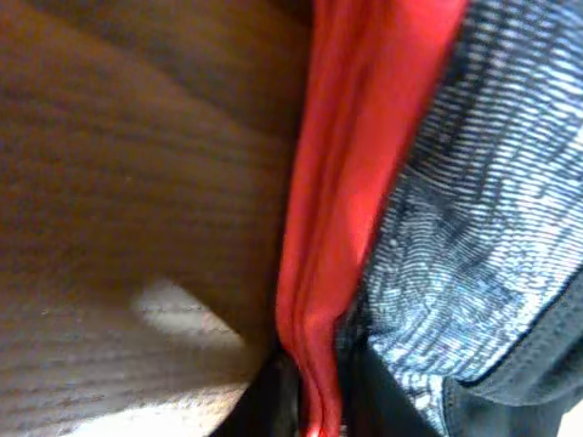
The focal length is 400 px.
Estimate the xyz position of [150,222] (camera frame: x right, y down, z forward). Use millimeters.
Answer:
(-24, 1, 69)

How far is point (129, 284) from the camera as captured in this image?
0.071 meters

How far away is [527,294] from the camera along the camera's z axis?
109mm

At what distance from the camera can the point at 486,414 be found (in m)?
0.147

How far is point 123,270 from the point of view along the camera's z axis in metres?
0.070

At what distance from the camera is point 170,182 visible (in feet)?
0.224

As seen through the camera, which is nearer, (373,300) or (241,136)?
(241,136)

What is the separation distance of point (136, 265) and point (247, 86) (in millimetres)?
36

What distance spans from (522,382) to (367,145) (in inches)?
4.69

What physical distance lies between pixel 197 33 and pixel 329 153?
0.031 metres

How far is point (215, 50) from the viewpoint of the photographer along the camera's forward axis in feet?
0.210

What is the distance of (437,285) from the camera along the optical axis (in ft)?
0.318

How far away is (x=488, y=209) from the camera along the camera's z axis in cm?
9.0

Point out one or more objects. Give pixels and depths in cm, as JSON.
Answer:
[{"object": "waistband", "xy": [347, 182], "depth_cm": 7.6}]

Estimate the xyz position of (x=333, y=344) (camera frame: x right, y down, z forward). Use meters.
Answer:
(0.009, 0.028, 0.086)

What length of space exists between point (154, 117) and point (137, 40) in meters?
0.011

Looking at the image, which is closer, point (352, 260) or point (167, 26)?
point (167, 26)
